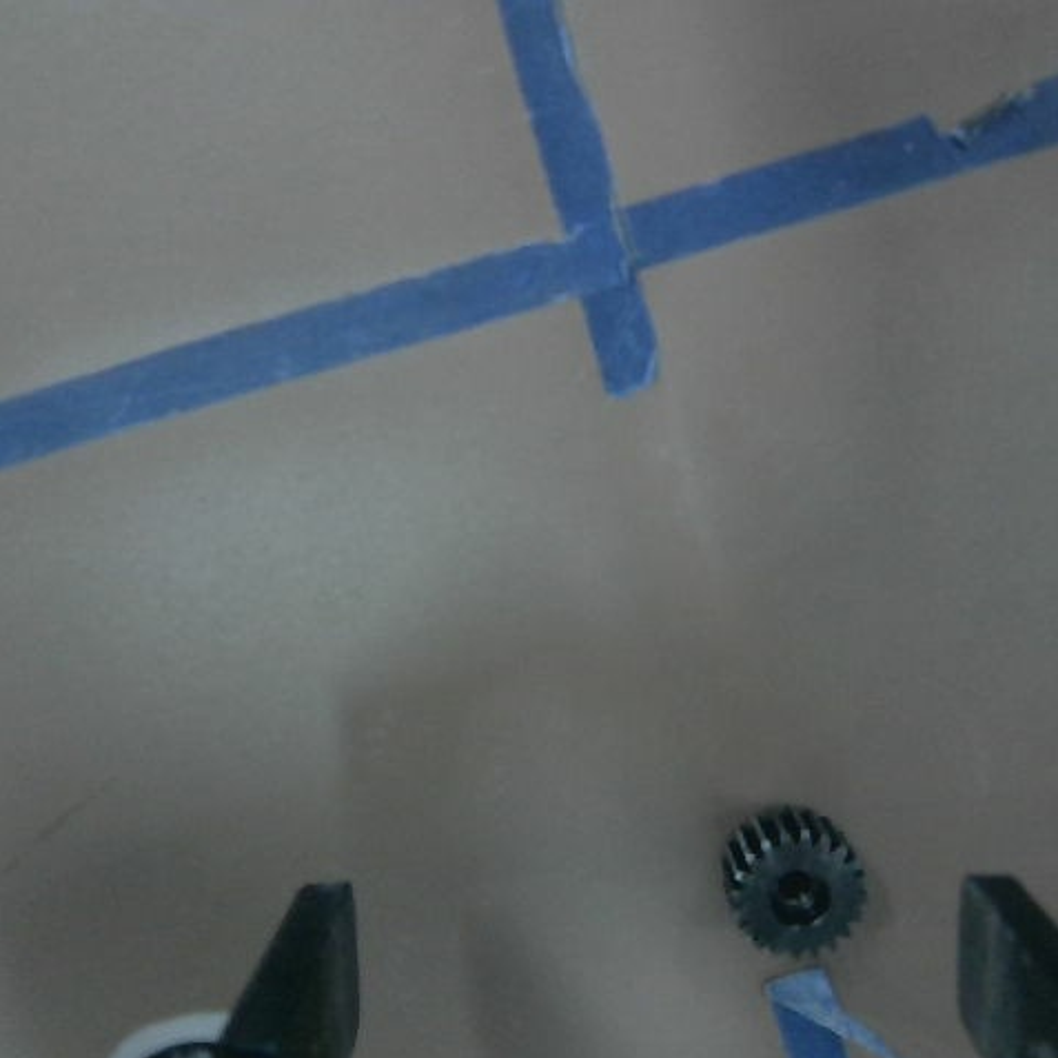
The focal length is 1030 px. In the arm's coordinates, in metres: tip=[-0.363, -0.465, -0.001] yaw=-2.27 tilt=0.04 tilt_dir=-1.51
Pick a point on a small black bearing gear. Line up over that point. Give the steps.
Small black bearing gear: pixel (795, 881)
Going straight down, the gripper lands at: (644, 873)
Gap right in the image ≈ 0.024 m
Gap up in the image ≈ 0.001 m
Image right, in the arm's axes = (cos(yaw), sin(yaw)) = (cos(-2.27), sin(-2.27)) = (-0.644, -0.765)
Image up, in the arm's axes = (-sin(yaw), cos(yaw)) = (0.765, -0.644)
Move = gap right × image right + gap up × image up = 0.024 × (-0.644, -0.765) + 0.001 × (0.765, -0.644) = (-0.015, -0.019) m
Target = tip + move = (-0.363, -0.465) + (-0.015, -0.019) = (-0.378, -0.484) m
Distance to move = √((-0.015)² + (-0.019)²) = 0.024 m
Lined up before moving (within 0.02 m)? 0.024 ≥ 0.02, so no
